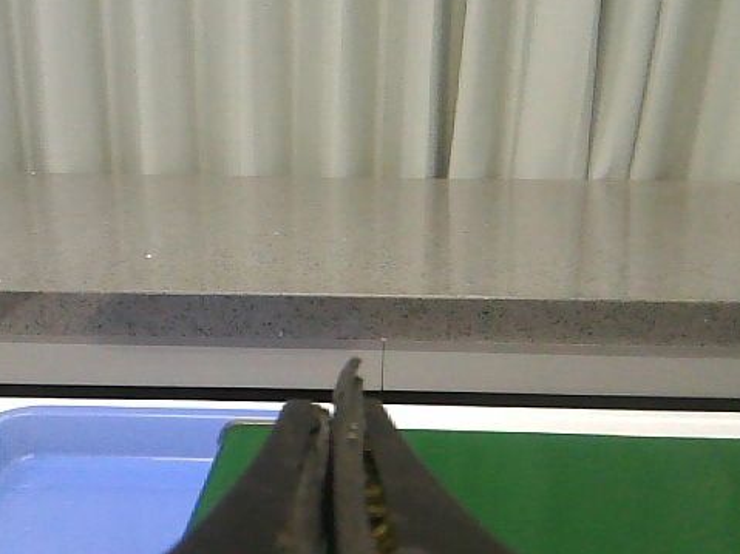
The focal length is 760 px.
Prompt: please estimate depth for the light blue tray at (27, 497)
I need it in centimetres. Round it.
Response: about 46 centimetres

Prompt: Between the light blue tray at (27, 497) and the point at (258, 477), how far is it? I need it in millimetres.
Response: about 441 millimetres

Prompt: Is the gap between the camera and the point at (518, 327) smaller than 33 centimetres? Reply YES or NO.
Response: NO

